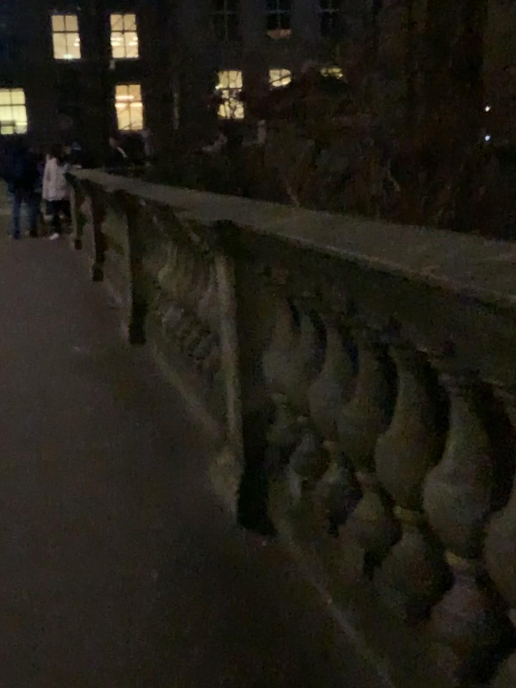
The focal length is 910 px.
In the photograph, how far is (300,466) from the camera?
2880 mm

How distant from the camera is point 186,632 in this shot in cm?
246

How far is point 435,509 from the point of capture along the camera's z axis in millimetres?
2016

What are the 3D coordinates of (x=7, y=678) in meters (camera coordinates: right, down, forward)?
(-0.62, 0.83, 2.29)

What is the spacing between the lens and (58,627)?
2507 mm

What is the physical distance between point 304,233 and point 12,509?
5.74 feet

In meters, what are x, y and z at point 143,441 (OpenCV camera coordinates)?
(-0.50, 0.43, 4.02)

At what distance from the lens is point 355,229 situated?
2.08 metres

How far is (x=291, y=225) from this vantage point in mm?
2354

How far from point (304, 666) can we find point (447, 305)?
105 centimetres

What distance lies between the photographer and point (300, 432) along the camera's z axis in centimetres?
288

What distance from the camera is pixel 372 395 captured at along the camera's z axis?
2363 mm

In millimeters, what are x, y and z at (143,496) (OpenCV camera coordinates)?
(-425, 563, 3397)

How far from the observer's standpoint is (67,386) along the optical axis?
16.2 feet
